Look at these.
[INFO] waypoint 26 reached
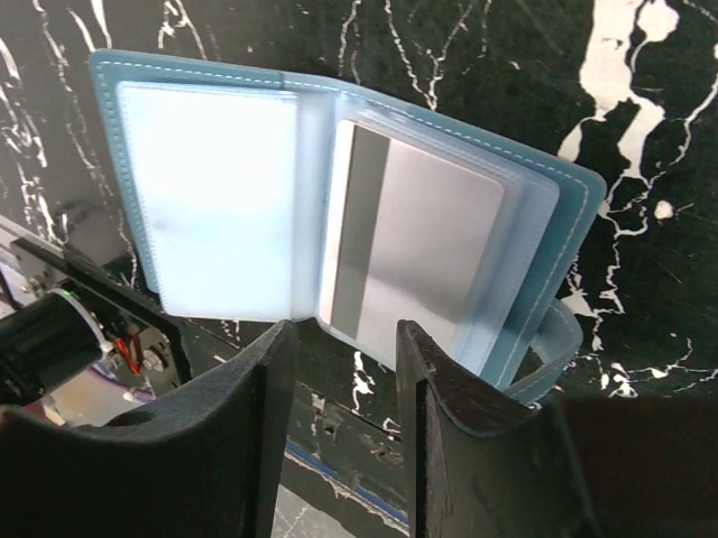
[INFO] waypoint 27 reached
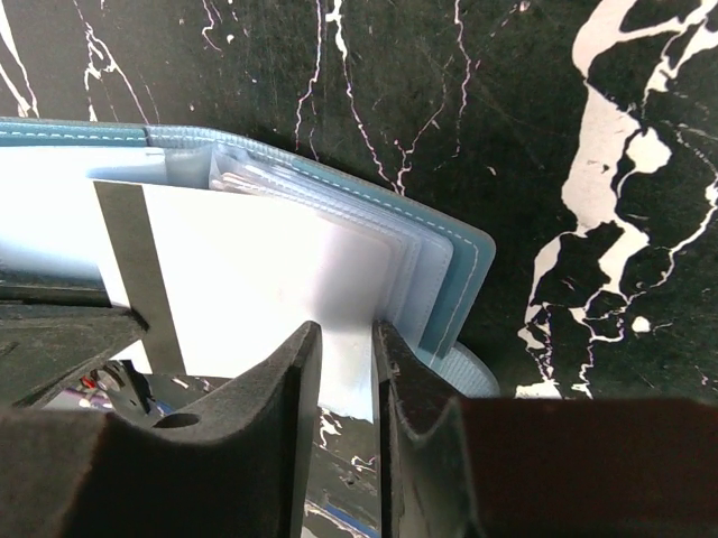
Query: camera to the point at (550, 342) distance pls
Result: I'd say 13.0 centimetres.
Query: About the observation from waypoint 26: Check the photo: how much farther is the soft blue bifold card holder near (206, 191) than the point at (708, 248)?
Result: It's 4.5 centimetres farther away.
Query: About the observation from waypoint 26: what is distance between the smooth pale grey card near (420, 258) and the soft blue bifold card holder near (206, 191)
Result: About 7.3 centimetres.
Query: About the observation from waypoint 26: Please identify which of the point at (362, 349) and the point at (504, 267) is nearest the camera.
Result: The point at (504, 267) is closer.
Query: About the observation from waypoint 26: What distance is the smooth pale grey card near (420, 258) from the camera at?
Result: 15.4 centimetres or so.
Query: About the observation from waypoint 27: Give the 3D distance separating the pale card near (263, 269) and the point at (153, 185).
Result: It's about 3.8 centimetres.
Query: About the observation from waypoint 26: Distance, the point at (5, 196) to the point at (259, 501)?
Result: Estimated: 38.0 centimetres.
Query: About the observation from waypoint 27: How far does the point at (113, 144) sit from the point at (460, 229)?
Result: Straight line: 9.4 centimetres.
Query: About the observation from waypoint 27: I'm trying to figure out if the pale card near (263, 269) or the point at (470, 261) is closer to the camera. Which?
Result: It looks like the point at (470, 261) is nearer.
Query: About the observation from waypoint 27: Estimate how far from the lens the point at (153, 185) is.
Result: It's roughly 13.2 centimetres from the lens.
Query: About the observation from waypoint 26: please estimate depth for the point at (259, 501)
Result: 9.9 centimetres or so.
